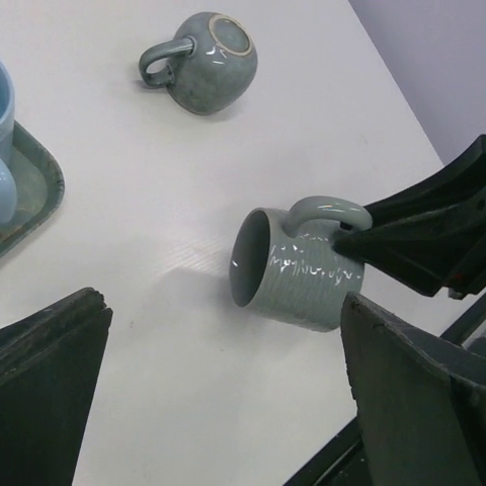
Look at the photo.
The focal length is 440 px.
Along the camera axes (x right, y down, z forward), how far is the grey mug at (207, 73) from the camera in each direction? Give signed values in centimeters. -> (-2.9, -17.8, 44.7)
